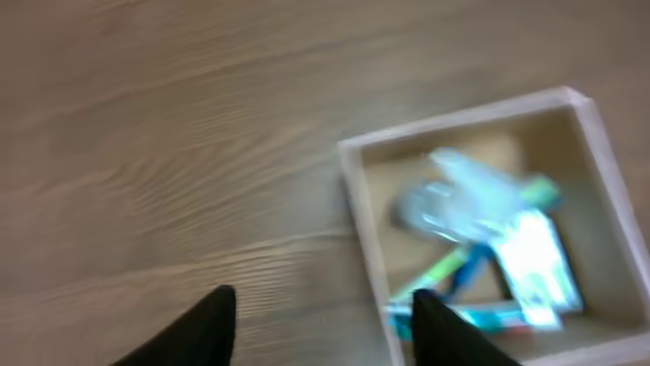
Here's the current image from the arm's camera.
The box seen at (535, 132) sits 31 cm from the gripper's fingertips.
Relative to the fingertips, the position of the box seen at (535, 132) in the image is higher.
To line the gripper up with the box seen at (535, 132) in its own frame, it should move 20 cm right and 2 cm down.
